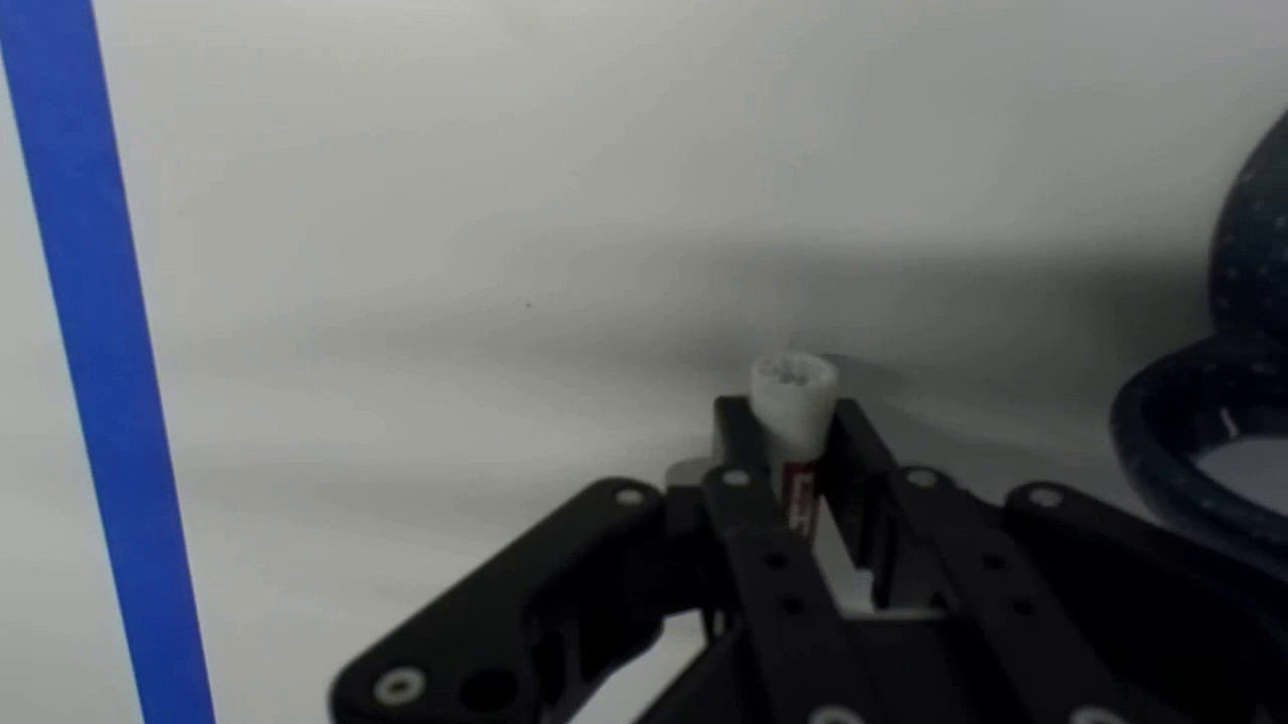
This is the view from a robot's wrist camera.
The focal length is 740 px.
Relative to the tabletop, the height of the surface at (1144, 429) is 0.029 m.
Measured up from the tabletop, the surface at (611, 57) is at 0.000 m.
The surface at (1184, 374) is 0.016 m above the tabletop.
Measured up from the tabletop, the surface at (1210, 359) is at 0.016 m.
